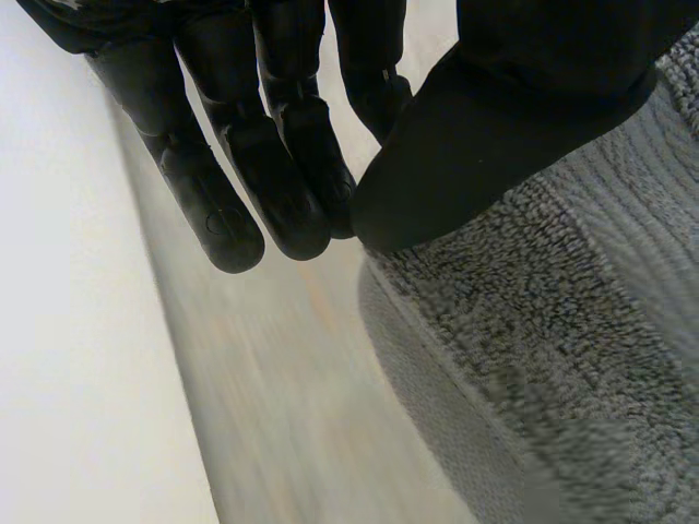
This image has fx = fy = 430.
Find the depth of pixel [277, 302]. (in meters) I'd estimate 0.600 m.
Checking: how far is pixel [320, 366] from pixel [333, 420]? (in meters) About 0.070 m, straight-line.
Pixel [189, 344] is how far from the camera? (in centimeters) The camera is 60.9 cm from pixel [189, 344].
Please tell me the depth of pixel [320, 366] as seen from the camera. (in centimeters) 55.9 cm, roughly.
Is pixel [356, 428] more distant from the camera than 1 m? No
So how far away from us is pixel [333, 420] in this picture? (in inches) Roughly 21.0 in from the viewpoint.
